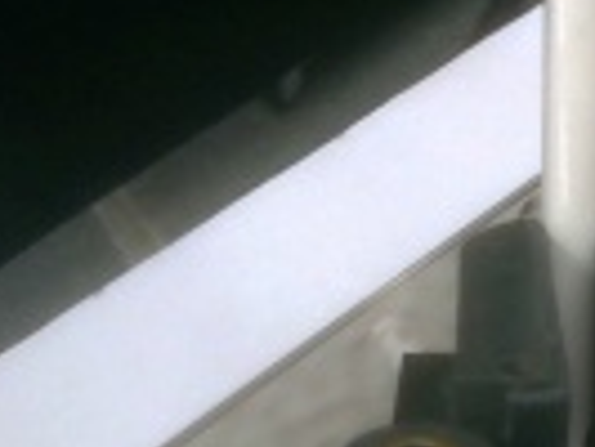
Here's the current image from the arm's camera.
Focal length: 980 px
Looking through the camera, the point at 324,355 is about 10.9 inches away.
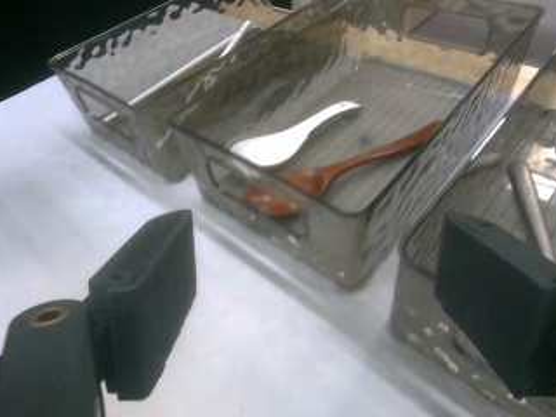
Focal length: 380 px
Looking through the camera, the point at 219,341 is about 9.0 inches away.
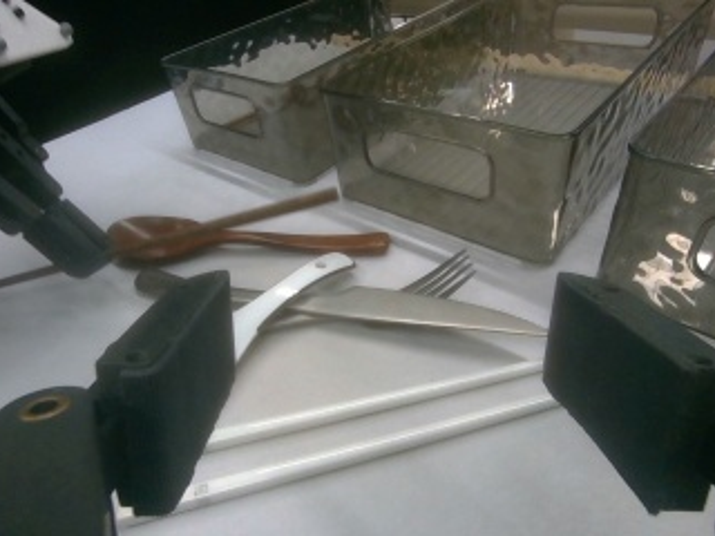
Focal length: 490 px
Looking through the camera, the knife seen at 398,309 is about 9.1 inches away.
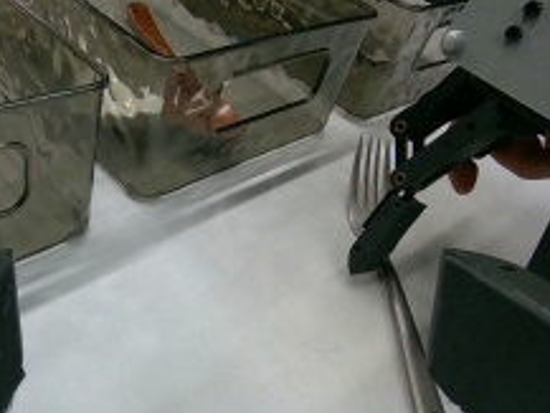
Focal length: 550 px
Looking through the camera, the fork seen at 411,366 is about 9.2 inches away.
